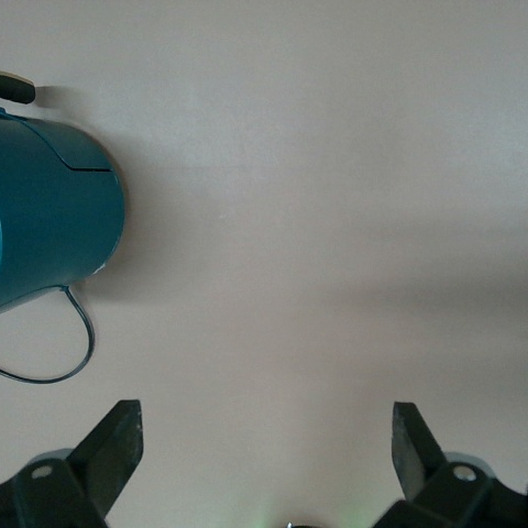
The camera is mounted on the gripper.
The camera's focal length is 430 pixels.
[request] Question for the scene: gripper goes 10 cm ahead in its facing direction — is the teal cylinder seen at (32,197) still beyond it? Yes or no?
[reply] yes
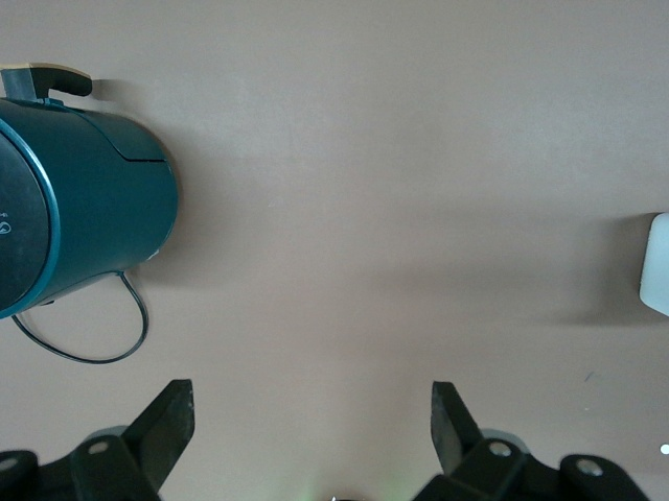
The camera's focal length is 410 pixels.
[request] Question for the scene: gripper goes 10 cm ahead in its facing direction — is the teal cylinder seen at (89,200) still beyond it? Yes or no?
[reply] yes
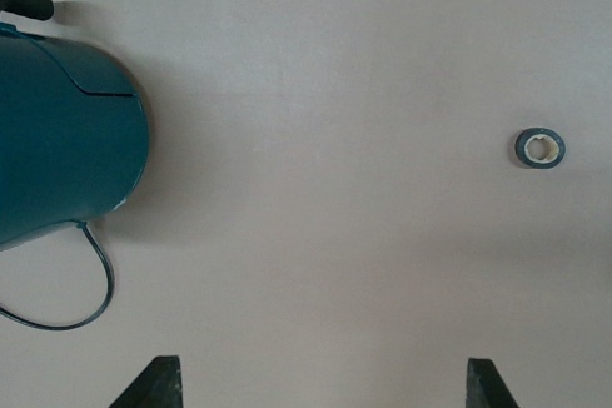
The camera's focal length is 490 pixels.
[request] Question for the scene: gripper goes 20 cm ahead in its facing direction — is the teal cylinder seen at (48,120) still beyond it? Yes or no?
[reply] yes
